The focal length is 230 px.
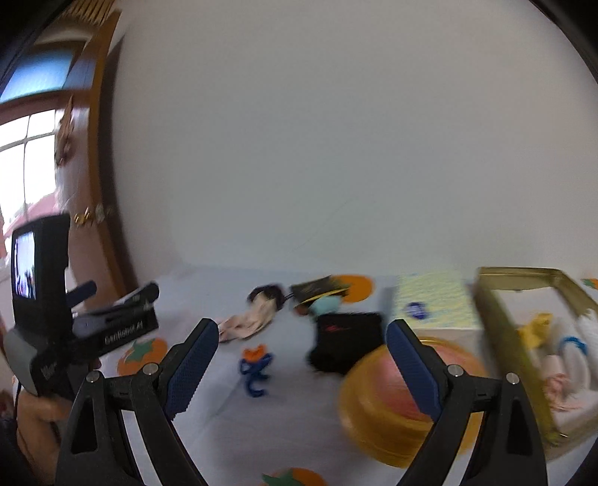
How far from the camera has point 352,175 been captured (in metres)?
0.354

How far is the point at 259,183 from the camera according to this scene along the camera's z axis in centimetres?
41.9

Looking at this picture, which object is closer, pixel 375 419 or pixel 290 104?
pixel 375 419

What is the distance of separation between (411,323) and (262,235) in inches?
13.44

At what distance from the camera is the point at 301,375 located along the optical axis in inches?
8.30

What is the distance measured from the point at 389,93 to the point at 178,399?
41.6cm

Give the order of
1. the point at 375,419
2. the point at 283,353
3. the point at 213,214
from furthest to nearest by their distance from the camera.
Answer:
the point at 213,214 > the point at 283,353 > the point at 375,419

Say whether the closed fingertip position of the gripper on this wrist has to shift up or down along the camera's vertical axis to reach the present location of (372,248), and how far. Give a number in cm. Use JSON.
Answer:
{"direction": "up", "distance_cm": 5.2}

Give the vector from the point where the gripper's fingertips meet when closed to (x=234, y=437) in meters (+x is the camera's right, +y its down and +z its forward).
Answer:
(-0.057, 0.114, 0.012)

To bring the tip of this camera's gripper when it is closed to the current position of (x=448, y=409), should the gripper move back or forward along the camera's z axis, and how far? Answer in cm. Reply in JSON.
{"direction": "back", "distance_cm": 8.2}

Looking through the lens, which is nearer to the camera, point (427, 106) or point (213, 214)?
point (427, 106)

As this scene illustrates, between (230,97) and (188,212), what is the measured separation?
294mm

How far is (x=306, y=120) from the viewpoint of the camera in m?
0.342

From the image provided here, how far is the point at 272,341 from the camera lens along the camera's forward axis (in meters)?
0.267

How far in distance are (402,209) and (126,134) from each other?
2.770 ft

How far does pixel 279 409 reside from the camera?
0.171m

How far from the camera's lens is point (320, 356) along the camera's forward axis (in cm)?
20.9

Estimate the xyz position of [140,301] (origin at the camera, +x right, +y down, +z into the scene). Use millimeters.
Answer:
(-136, 38, 157)

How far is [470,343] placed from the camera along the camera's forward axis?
0.533ft

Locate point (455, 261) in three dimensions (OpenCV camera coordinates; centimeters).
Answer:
(27.1, 0.8, 33.7)

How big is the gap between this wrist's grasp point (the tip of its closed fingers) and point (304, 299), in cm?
20.1

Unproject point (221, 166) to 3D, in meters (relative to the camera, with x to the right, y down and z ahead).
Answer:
(-0.168, -0.191, 0.435)

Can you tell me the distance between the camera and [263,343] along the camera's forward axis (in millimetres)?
264

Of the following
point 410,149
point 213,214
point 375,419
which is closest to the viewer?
point 375,419

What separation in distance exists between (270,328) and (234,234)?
0.862 ft

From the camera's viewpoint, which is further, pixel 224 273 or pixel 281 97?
pixel 224 273

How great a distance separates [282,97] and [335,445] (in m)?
0.481
